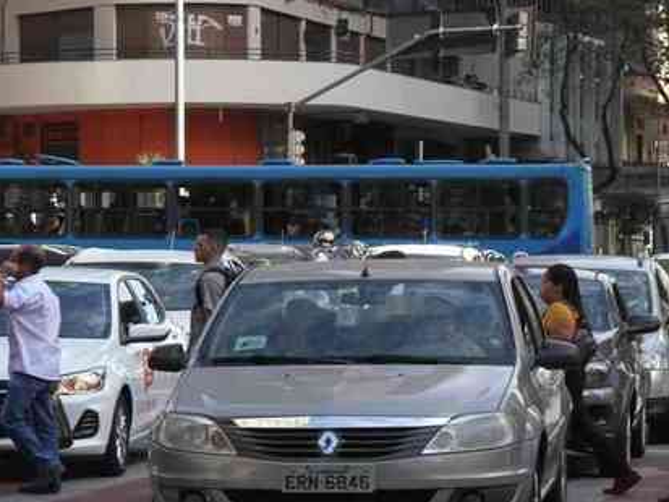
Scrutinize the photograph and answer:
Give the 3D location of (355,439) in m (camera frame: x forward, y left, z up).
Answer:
(10.55, -0.10, -0.90)

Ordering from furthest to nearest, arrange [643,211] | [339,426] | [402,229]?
[643,211], [402,229], [339,426]

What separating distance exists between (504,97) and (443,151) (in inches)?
545

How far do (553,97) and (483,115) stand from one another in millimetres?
6364

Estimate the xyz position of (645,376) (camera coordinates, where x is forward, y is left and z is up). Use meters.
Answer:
(19.51, -2.73, -1.11)

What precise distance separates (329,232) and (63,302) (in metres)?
19.4

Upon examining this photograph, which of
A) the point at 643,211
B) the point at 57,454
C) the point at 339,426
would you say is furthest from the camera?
the point at 643,211

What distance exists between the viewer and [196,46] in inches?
2138

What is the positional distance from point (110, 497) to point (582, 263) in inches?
280

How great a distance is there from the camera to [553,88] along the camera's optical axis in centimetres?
7144

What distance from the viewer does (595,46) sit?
65.8m

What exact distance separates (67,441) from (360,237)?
22.5m

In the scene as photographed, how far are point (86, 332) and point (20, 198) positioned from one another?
22.5 meters

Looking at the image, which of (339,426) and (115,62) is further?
(115,62)

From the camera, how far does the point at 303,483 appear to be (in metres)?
10.6

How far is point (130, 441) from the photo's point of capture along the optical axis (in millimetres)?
17244

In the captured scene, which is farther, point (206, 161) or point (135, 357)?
point (206, 161)

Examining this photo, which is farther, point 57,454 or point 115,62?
point 115,62

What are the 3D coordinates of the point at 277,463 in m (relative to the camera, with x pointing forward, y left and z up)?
(10.57, 0.27, -1.03)

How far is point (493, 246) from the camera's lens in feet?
124

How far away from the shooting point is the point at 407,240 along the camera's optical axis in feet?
125

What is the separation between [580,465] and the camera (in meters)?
17.8

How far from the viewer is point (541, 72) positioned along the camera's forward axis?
71176 mm
